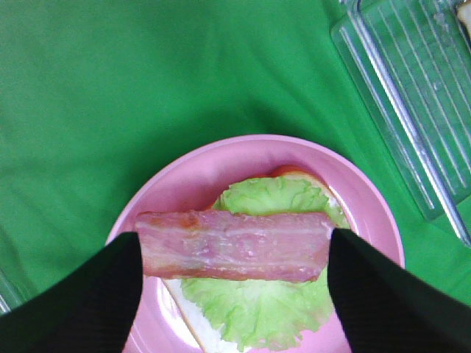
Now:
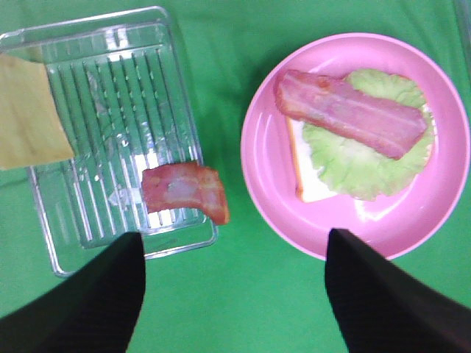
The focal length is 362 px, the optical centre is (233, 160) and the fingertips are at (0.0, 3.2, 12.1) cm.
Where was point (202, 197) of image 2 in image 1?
out of view
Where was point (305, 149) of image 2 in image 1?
[193, 309]
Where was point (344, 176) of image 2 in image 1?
[254, 324]
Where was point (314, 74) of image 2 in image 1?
[174, 211]
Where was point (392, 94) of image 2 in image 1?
[284, 202]
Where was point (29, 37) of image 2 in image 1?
out of view
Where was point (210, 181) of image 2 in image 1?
out of view
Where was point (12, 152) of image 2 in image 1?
out of view
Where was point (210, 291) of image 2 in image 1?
out of view
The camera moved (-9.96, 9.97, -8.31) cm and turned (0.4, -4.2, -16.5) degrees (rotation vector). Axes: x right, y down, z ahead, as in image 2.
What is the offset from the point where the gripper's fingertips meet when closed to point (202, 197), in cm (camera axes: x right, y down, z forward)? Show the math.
Same point in image 1: out of view, so can't triangulate
Estimated depth: about 29.5 cm
Right of the camera = (x - centre x) * depth / focal length = (202 - 233) * 29.5 / 362 = -2.5 cm
Down from the camera = (y - centre y) * depth / focal length = (197 - 160) * 29.5 / 362 = 3.0 cm
From the fingertips = (right, down, depth) - fingertips = (-2.5, 3.0, 29.5) - (0.0, 3.2, 12.1) = (-2.5, -0.2, 17.4) cm
Is that point where the fingertips would close? no
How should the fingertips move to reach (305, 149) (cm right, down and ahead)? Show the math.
Same point in image 1: (193, 309)
Lens distortion: small
Corrected for the turn = (193, 309) rotated by (-0.4, 4.2, 16.5) degrees = (179, 297)
Disparity in y = 297 - 149 = 148 px
Pixels from centre = 297 - 160 = 137 px
Depth = (focal length * move down - pixels from centre * move ahead) / disparity = (362 * 9.97 - 137 * (-8.31)) / 148 = (3609.14 - (-1138.47)) / 148 = 4747.61 / 148 = 32.1 cm
Right of the camera = (x - centre x) * depth / focal length = (305 - 233) * 32.1 / 362 = 6.4 cm
Down from the camera = (y - centre y) * depth / focal length = (149 - 160) * 32.1 / 362 = -1.0 cm
From the fingertips = (right, down, depth) - fingertips = (6.4, -1.0, 32.1) - (0.0, 3.2, 12.1) = (6.4, -4.2, 20.0) cm
Is that point where the fingertips would close? no
